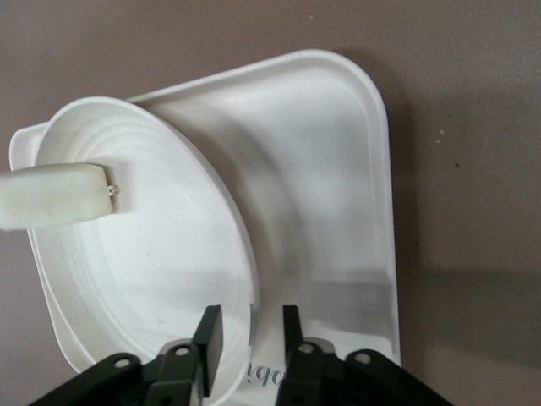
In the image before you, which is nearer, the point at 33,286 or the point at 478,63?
the point at 478,63

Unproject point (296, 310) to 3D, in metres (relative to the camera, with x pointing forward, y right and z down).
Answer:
(0.150, 0.011, 0.049)

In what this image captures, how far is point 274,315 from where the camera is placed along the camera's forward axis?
0.188m

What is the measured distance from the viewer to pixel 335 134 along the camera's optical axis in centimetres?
14.7

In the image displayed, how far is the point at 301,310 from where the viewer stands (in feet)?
0.582

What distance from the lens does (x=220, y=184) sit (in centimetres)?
17.4

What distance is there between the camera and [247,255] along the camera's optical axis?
17.1 centimetres

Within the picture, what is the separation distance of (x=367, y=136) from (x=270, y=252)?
80 mm

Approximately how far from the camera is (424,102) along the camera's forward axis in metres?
0.128

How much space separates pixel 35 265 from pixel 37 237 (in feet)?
0.349

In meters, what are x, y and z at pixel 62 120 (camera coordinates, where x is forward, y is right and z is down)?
(0.193, -0.125, -0.050)

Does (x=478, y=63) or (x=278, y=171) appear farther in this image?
(x=278, y=171)

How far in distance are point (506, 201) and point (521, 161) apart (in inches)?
0.60

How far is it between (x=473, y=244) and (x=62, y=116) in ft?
0.733

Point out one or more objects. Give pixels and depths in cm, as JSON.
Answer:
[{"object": "plate", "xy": [152, 263], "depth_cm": 22.0}, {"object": "tray", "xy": [320, 187], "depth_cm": 15.6}, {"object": "bun", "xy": [51, 197], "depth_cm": 19.7}]

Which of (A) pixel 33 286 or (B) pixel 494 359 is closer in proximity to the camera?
(B) pixel 494 359

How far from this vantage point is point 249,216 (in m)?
0.181

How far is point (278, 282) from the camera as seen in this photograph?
0.181 meters
